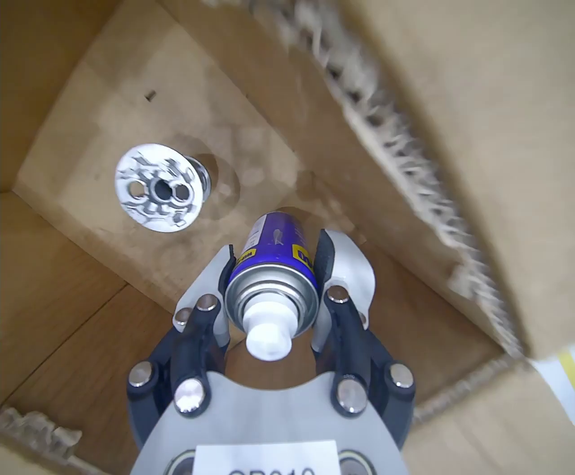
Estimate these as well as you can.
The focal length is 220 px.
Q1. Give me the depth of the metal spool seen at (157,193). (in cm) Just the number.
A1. 14.9

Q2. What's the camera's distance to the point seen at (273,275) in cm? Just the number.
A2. 8.8

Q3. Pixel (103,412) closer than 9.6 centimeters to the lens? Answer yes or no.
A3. no

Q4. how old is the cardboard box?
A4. can't tell from the photo

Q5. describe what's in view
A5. A two-fingered gripper is around a blue and silver spray can with a white top inside a cardboard box, with a shiny round metal part with holes lying nearby.

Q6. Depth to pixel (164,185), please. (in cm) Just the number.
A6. 14.9

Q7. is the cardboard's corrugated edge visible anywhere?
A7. yes, along the torn edge

